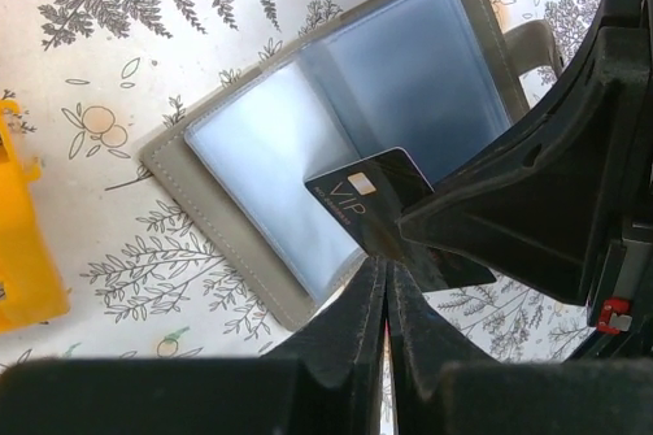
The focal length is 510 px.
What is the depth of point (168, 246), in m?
0.20
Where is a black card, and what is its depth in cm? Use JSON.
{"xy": [365, 194], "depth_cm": 22.0}
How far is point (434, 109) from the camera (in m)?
0.23
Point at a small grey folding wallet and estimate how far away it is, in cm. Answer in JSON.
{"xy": [410, 73], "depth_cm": 22.3}
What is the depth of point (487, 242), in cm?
20.1
